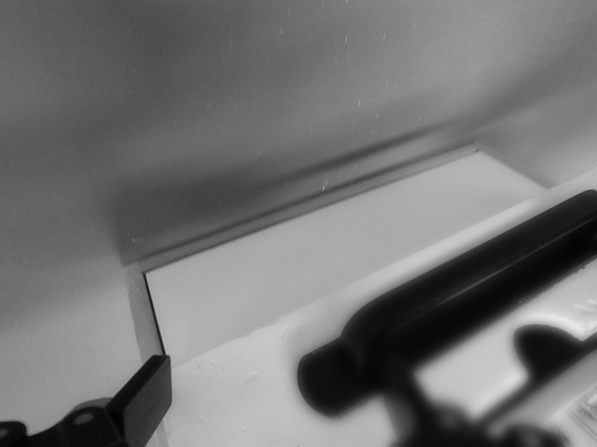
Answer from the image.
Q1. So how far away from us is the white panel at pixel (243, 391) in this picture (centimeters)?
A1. around 17.8 cm

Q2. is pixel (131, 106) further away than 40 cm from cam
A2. no

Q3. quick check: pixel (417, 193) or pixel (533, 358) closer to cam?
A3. pixel (533, 358)

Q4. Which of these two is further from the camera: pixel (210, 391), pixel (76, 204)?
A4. pixel (76, 204)

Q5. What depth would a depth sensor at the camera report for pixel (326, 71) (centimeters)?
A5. around 24.4 cm

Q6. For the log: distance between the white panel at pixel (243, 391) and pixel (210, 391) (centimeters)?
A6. around 1.7 cm

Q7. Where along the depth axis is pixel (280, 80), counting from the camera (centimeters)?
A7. around 23.2 cm

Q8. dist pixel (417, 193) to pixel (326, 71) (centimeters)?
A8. around 14.8 cm

